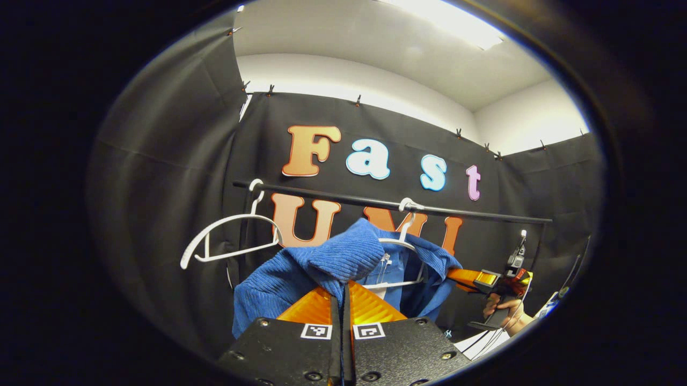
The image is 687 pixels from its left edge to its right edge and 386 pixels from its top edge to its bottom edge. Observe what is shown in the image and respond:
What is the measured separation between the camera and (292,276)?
13.8 centimetres

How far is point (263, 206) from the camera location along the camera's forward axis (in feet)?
2.44

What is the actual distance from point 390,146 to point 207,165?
3.043 ft

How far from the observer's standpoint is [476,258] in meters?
0.87

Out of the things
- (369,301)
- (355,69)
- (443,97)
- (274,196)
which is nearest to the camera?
(369,301)

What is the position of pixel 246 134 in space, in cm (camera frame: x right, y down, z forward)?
(-53.6, -38.2, 77.6)

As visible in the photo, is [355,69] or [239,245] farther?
[355,69]

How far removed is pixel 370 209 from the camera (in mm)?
780

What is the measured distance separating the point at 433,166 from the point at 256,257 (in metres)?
1.12

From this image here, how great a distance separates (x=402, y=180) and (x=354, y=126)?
1.362ft

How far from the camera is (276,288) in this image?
127 mm

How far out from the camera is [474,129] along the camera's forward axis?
1579mm

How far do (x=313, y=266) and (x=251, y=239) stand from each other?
820 millimetres

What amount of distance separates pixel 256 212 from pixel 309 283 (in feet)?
2.35

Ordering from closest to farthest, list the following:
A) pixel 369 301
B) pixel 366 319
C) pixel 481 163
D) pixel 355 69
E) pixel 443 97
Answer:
1. pixel 366 319
2. pixel 369 301
3. pixel 481 163
4. pixel 355 69
5. pixel 443 97

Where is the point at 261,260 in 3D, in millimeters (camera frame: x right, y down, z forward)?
(-426, 378, 760)

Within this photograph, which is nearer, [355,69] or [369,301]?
[369,301]

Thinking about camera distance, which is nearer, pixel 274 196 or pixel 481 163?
pixel 274 196

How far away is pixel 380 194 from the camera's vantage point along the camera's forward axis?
804mm

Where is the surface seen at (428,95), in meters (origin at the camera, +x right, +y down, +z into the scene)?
(0.962, -1.310, 1.462)

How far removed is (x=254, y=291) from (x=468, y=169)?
1.26 m

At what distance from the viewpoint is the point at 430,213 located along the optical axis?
0.990ft

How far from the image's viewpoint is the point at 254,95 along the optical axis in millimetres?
810
